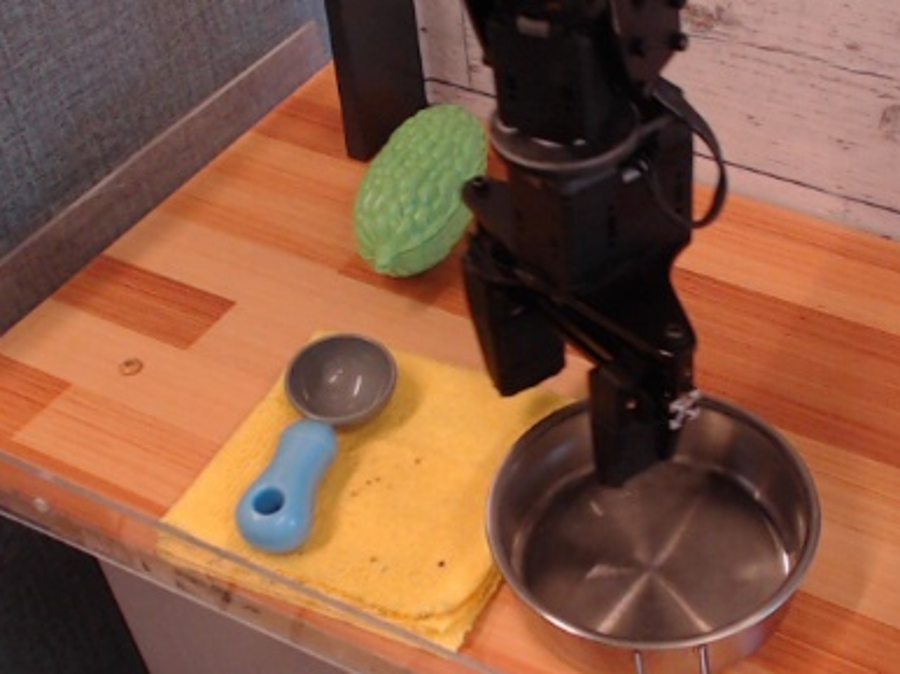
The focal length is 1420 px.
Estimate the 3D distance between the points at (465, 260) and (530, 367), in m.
0.048
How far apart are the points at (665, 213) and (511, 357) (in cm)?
8.2
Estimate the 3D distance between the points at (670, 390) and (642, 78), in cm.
8.5
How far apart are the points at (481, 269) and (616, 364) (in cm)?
6.4
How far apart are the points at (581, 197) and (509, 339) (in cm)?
8.5
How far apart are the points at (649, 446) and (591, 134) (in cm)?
10.5
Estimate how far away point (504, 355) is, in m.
0.453
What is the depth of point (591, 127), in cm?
36.2
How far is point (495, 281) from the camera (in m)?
0.432
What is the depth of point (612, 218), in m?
0.389
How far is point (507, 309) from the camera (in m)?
0.442
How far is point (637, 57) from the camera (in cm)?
35.6
